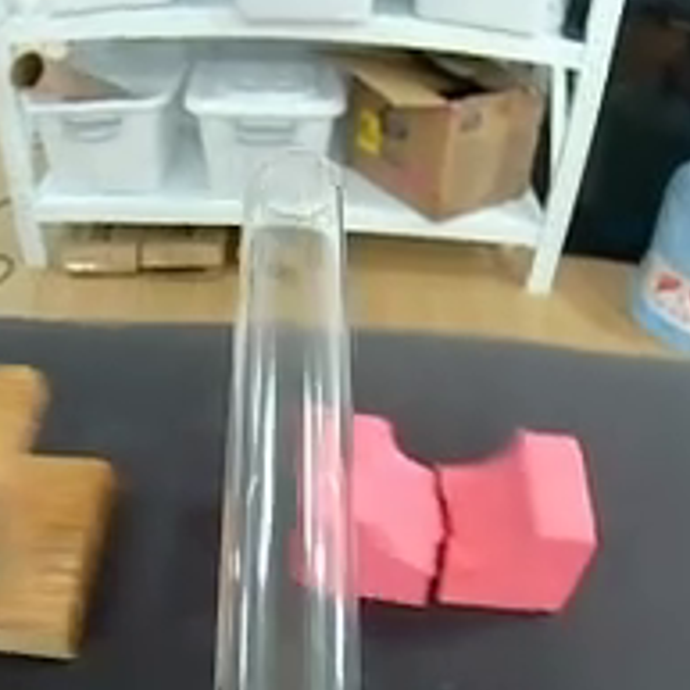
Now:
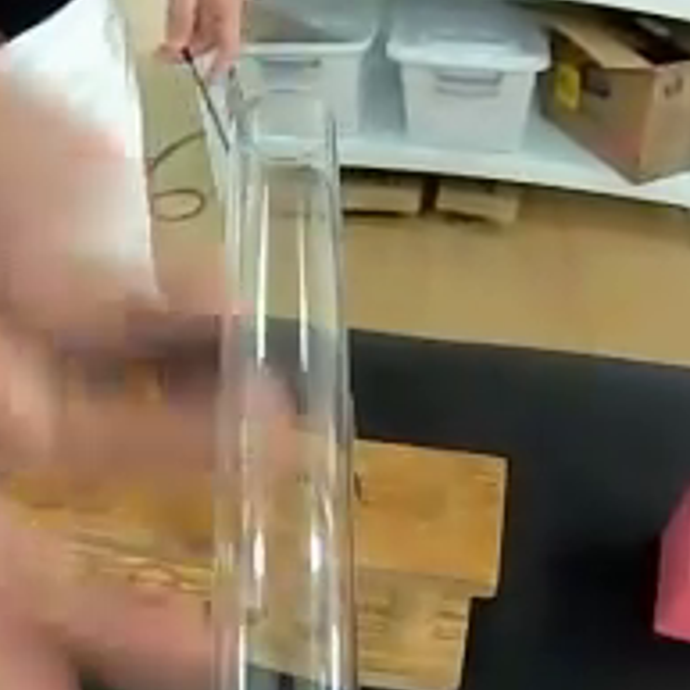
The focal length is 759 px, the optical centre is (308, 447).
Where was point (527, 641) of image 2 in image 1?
[157, 602]
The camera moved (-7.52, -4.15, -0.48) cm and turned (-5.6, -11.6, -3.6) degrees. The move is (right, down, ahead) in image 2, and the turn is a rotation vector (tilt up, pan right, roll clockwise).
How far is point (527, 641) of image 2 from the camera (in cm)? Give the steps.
Same point in image 1: (157, 602)
Lens distortion: too large to triangulate
Estimated depth ≈ 24.1 cm
